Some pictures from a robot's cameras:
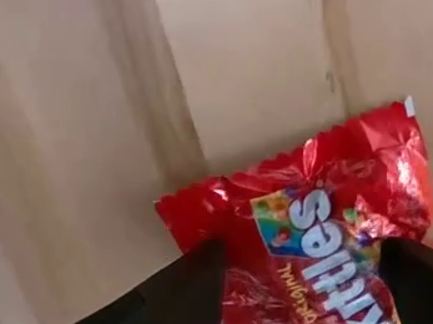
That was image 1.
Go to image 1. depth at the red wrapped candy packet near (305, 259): 101mm
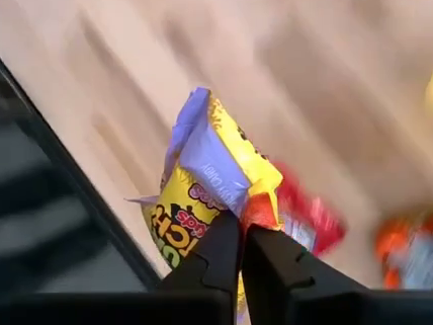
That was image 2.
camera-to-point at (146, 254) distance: 307mm
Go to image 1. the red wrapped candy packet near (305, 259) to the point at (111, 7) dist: 77mm
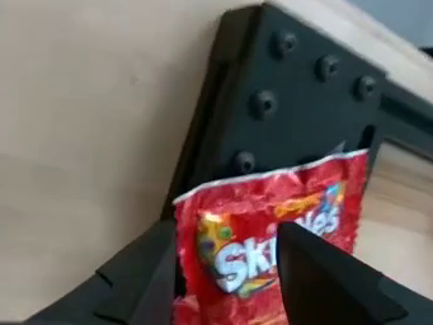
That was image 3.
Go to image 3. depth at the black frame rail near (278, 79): 135mm
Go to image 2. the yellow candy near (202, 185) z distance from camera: 109mm
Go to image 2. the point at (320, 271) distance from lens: 65mm
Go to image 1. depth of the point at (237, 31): 96mm
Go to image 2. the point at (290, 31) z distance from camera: 245mm
